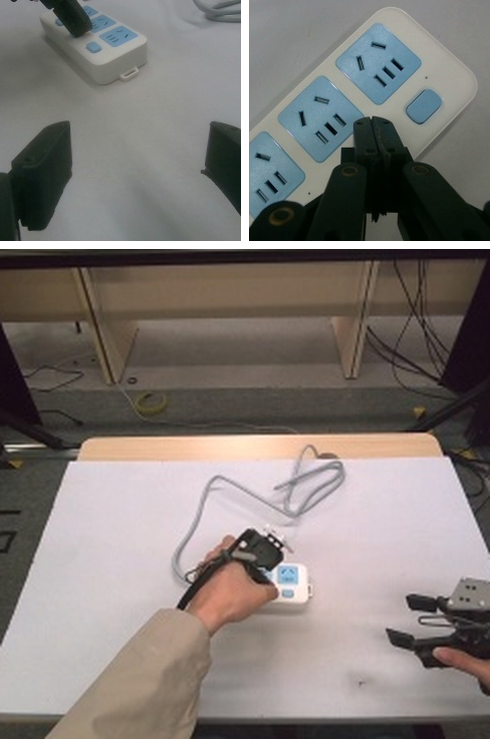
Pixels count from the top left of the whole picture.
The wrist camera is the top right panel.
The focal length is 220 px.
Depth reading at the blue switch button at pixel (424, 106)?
About 4.4 inches
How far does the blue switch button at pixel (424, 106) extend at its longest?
About 0.7 inches
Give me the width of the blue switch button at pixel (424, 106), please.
About 0.5 inches
